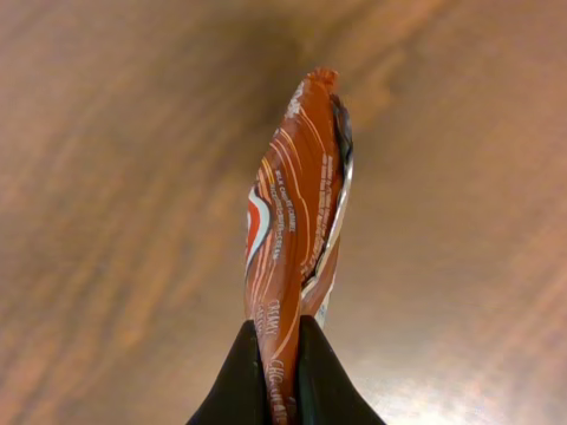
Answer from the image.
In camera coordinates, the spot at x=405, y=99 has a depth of 20.2 centimeters.
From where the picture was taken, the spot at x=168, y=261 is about 21.5 centimeters away.
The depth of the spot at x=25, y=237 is 22.8 centimeters.
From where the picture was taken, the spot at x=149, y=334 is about 21.4 centimeters away.
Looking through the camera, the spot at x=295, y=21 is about 21.3 centimeters away.
